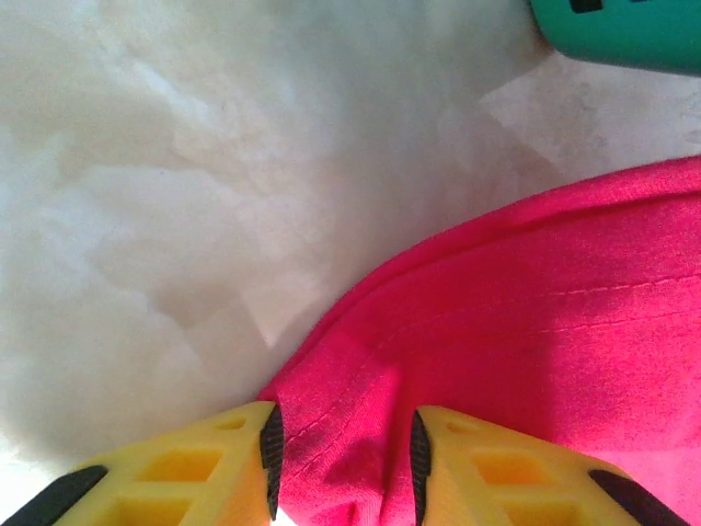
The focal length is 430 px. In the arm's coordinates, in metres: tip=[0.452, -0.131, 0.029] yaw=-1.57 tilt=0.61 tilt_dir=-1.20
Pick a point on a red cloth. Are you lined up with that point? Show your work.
Red cloth: pixel (548, 318)
Where the gripper would land if it went straight down: (329, 407)
Gap right in the image ~ 0.052 m
Gap up in the image ~ 0.018 m
Image right, in the arm's axes = (cos(yaw), sin(yaw)) = (cos(-1.57), sin(-1.57)) = (0.001, -1.000)
Image up, in the arm's axes = (-sin(yaw), cos(yaw)) = (1.000, 0.001)
Move = gap right * image right + gap up * image up = 0.052 * (0.001, -1.000) + 0.018 * (1.000, 0.001) = (0.018, -0.052) m
Target = tip + move = (0.452, -0.131) + (0.018, -0.052) = (0.470, -0.183) m
Length of the move = sqrt(0.018**2 + (-0.052)**2) = 0.055 m
Lined up (within 0.02 m)? 0.055 >= 0.02, so no
